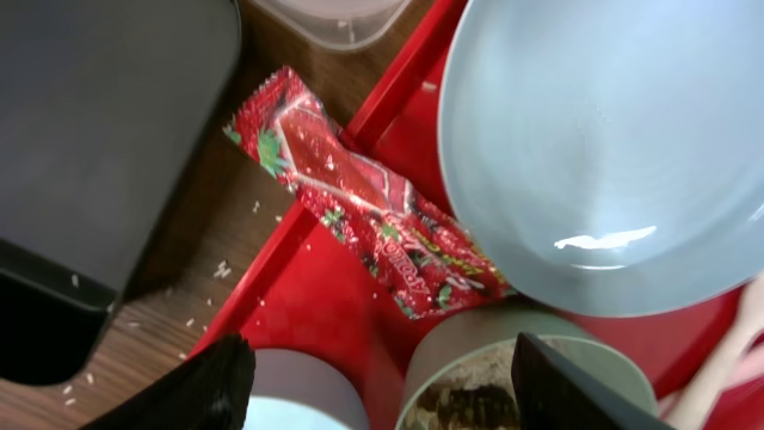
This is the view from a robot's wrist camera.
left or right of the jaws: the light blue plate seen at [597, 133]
Right!
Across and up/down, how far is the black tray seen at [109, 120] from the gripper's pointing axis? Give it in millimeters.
Move the gripper 115 mm left and 37 mm up.
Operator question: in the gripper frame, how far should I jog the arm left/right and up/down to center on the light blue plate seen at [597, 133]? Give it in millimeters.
Move 97 mm right and 30 mm up.
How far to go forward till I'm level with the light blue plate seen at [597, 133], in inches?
Roughly 4.0 in.
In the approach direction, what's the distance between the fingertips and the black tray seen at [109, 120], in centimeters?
The black tray seen at [109, 120]: 9.3 cm.
